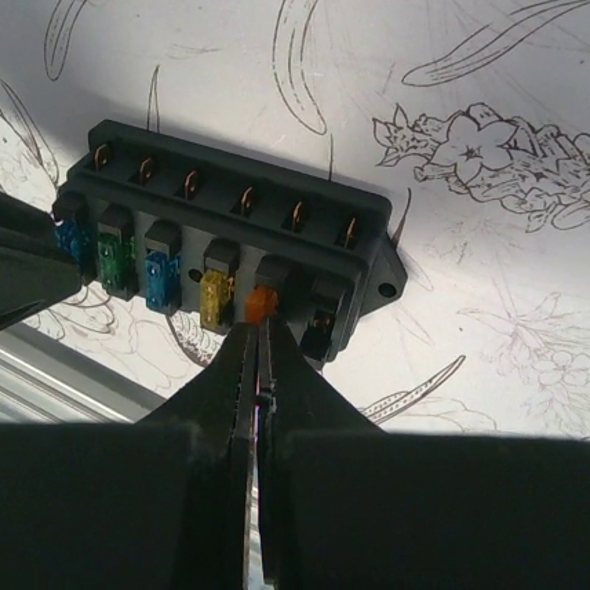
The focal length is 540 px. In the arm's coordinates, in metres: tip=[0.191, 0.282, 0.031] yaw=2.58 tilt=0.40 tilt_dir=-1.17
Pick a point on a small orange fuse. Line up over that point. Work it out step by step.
Small orange fuse: at (262, 303)
Going straight down, the gripper lands at: (284, 252)
Offset right in the picture ≈ 0.006 m, ignoring height (the point only appears left of the landing spot because of the viewpoint)
Offset up in the picture ≈ 0.010 m, ignoring height (the point only appears below the landing spot because of the viewpoint)
Picture right, in the arm's axes = (cos(yaw), sin(yaw)) = (cos(2.58), sin(2.58)) = (-0.846, 0.533)
Picture up, in the arm's axes = (-sin(yaw), cos(yaw)) = (-0.533, -0.846)
Move = offset right · picture right + offset up · picture up = 0.006 · (-0.846, 0.533) + 0.010 · (-0.533, -0.846) = (-0.010, -0.005) m
Target = tip + move = (0.191, 0.282) + (-0.010, -0.005) = (0.181, 0.277) m
Length of the move = √((-0.010)² + (-0.005)²) = 0.011 m
Lined up already (within 0.02 m)? 0.011 < 0.02, so yes
